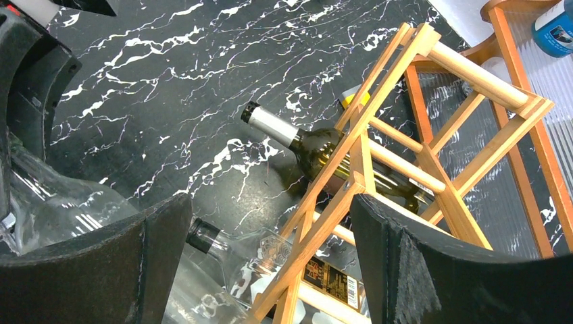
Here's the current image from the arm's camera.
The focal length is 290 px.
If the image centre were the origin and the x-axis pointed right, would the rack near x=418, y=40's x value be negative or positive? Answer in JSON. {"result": "positive"}
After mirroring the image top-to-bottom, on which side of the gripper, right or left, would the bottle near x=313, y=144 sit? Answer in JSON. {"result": "right"}
